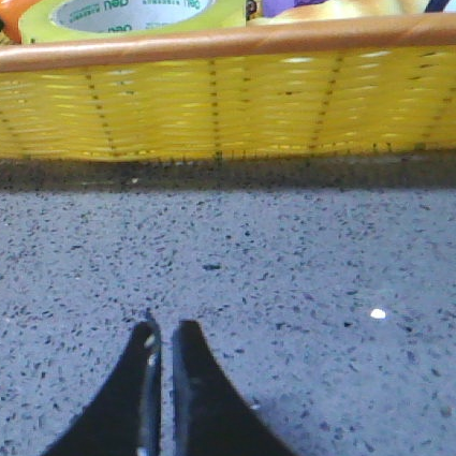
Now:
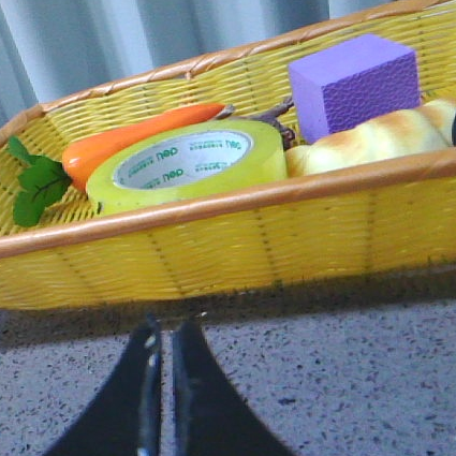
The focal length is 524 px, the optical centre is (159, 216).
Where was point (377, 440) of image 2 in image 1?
[296, 309]
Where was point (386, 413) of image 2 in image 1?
[309, 285]
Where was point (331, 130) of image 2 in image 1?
[296, 5]
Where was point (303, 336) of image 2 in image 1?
[235, 209]
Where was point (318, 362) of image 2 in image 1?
[247, 234]
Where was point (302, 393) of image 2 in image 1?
[227, 261]
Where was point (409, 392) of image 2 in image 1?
[334, 268]
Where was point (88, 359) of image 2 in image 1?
[5, 212]
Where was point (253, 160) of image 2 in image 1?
[212, 16]
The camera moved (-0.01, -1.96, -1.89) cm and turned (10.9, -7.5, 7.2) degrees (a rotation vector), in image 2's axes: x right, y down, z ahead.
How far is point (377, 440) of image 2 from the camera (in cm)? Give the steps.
Match in image 1: (296, 309)
Lens distortion: small
Without the rotation = (296, 309) rotated by (-10.9, 7.5, -7.2) degrees = (400, 399)
Shift in y = 399 - 440 = -41 px
Pixels from centre = 399 - 216 = 183 px
Depth = (focal length * move down - pixels from centre * move ahead) / shift = (524 * (-1.96) - 183 * (-1.89)) / (-41) = (-1027.04 - (-345.87)) / (-41) = -681.17 / (-41) = 16.6 cm
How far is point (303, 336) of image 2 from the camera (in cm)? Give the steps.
Match in image 1: (235, 209)
Lens distortion: small
Without the rotation = (235, 209) rotated by (-10.9, 7.5, -7.2) degrees = (313, 296)
Shift in y = 296 - 336 = -40 px
Pixels from centre = 296 - 216 = 80 px
Depth = (focal length * move down - pixels from centre * move ahead) / shift = (524 * (-1.96) - 80 * (-1.89)) / (-40) = (-1027.04 - (-151.2)) / (-40) = -875.84 / (-40) = 21.9 cm
